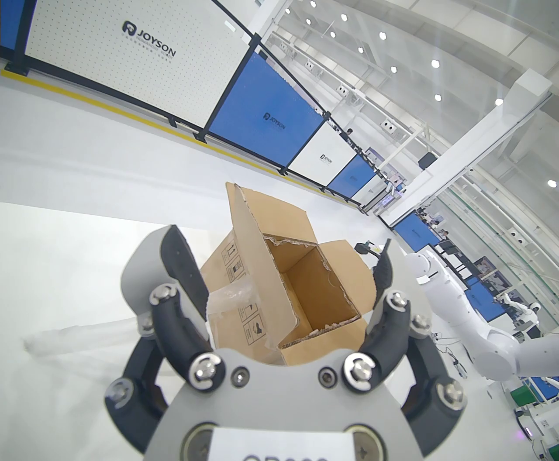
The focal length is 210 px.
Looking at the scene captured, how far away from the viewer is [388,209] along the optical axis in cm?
540.2

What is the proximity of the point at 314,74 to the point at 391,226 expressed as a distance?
5.249 metres

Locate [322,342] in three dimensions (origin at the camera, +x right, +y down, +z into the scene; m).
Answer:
(0.069, 0.199, 0.368)

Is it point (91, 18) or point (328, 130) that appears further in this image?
point (328, 130)

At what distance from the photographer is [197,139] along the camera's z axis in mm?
2269

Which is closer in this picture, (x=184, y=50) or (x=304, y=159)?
(x=184, y=50)

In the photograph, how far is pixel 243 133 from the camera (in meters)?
2.501

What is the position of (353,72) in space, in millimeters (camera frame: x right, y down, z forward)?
(2117, -4905, 6253)

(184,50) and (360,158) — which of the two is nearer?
(184,50)

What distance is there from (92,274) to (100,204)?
102.6cm

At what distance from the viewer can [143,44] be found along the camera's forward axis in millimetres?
1530

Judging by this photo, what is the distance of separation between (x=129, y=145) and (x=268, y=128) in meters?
1.576

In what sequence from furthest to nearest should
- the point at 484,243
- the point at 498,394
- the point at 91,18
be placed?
the point at 484,243, the point at 498,394, the point at 91,18

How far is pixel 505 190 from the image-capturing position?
462.1 centimetres

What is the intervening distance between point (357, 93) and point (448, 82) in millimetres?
2396

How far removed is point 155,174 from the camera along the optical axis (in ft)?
4.994

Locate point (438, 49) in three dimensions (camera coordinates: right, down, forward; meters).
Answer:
(3.619, -4.273, 4.463)

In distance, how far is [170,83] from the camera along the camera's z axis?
1809mm

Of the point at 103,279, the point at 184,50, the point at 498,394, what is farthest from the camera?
the point at 498,394

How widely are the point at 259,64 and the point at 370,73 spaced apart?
5.970 m

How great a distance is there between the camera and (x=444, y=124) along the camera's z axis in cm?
523.8

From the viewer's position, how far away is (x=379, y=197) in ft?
16.747

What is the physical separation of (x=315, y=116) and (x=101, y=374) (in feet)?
10.207
